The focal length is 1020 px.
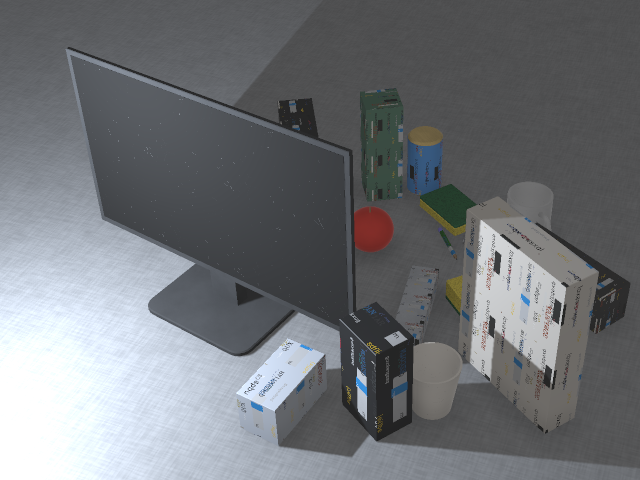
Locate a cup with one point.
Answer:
(434, 369)

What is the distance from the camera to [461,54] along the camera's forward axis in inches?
94.51

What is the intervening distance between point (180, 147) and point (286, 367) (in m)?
0.37

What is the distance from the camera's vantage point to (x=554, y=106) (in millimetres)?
2201

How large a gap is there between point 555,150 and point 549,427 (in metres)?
0.75

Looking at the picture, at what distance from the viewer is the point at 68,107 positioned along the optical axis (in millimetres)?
2279

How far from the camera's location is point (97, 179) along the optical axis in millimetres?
1757

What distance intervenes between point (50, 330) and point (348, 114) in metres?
0.83

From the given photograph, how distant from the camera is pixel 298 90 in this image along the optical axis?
90.47 inches

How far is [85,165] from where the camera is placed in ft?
6.86

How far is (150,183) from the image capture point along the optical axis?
65.55 inches

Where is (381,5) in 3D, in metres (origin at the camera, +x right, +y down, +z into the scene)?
(0.158, -0.603, 2.623)

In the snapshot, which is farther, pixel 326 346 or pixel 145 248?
pixel 145 248

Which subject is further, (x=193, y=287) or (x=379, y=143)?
(x=379, y=143)

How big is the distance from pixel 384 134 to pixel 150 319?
1.770 ft

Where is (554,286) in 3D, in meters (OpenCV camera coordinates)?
(0.306, 0.061, 1.333)

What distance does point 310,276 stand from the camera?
60.51 inches
